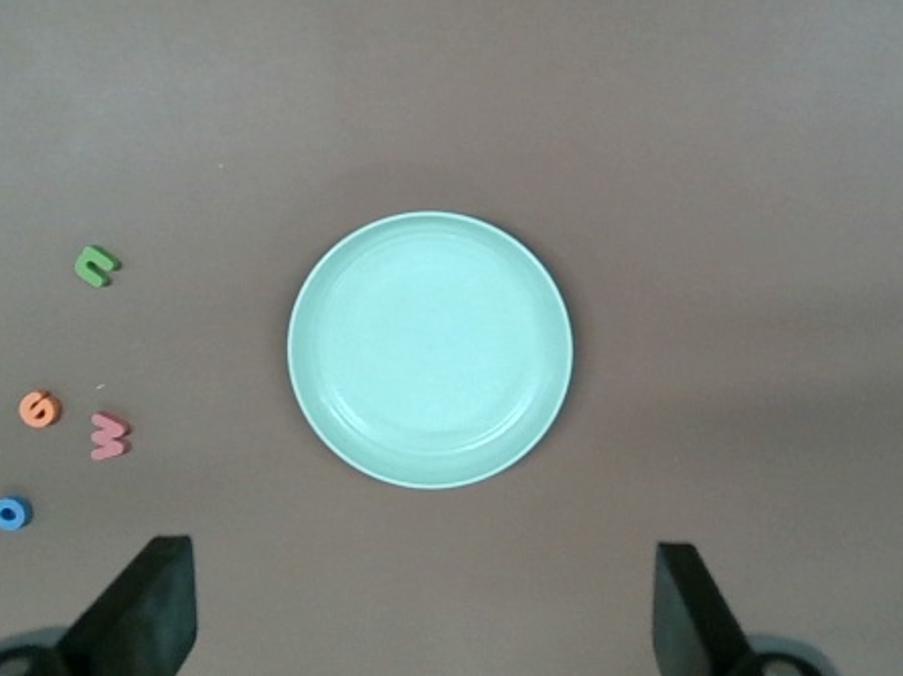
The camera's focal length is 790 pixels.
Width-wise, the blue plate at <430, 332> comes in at 20 centimeters.
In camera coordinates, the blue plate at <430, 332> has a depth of 57 centimeters.
